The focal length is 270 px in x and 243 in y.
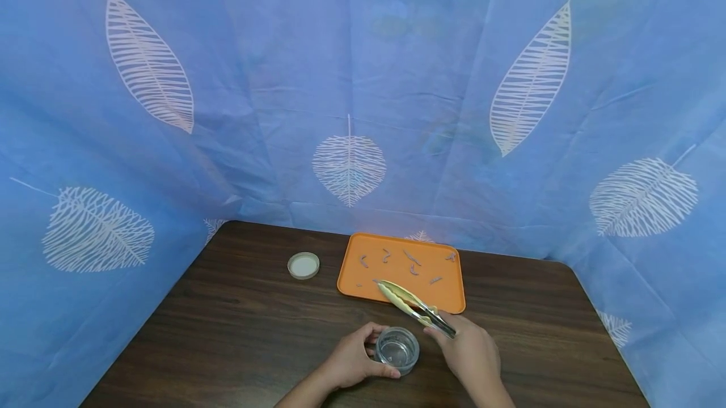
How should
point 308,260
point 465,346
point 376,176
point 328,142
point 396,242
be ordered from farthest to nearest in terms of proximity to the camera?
1. point 396,242
2. point 308,260
3. point 376,176
4. point 328,142
5. point 465,346

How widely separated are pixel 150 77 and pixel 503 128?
2.004ft

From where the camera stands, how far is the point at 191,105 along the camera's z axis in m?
0.50

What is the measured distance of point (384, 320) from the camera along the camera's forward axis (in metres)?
0.59

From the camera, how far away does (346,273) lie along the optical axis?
0.68 metres

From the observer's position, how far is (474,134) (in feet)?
1.60

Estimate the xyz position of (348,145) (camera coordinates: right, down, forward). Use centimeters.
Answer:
(-1.2, -13.7, 56.3)

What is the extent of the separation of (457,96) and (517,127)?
12.5 cm

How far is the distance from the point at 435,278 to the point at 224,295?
1.668ft

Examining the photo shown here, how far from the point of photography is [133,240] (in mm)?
493

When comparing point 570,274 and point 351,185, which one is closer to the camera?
point 351,185

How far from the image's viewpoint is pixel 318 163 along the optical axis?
0.60 meters

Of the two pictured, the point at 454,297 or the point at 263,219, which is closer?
the point at 454,297

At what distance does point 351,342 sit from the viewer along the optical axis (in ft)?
1.59

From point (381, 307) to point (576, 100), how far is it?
1.876 ft

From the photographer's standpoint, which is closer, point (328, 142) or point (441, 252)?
point (328, 142)

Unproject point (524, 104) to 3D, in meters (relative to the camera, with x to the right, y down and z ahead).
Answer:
(0.275, -0.181, 0.439)

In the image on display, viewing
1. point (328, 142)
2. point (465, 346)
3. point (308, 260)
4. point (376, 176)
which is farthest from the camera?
point (308, 260)

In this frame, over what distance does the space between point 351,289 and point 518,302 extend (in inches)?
15.34

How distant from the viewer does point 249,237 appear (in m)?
0.77

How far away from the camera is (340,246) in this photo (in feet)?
2.46

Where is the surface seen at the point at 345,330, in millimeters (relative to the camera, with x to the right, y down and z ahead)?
(-20, 299, 577)

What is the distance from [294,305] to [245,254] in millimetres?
212
